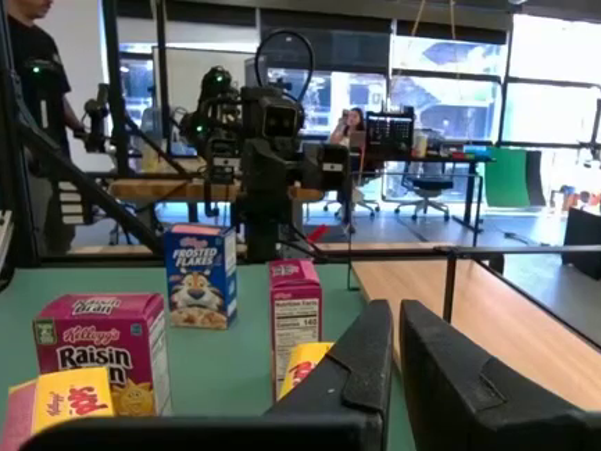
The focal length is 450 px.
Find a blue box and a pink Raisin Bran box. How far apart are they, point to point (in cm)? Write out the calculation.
Blue box: pixel (199, 244), depth ≈ 52.1 cm
Pink Raisin Bran box: pixel (96, 330), depth ≈ 29.9 cm
Gap across the image ≈ 5.9 cm
Depth gap = 52.1 - 29.9 = 22.2 cm
Straight-line distance = sqrt(gap across the image^2 + depth gap^2) = sqrt(5.9^2 + 22.2^2) = 23.0 cm
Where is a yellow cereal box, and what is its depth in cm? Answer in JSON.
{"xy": [78, 386], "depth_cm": 22.2}
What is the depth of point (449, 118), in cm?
399.9
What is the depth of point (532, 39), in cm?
383.6
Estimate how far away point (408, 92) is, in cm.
390.8
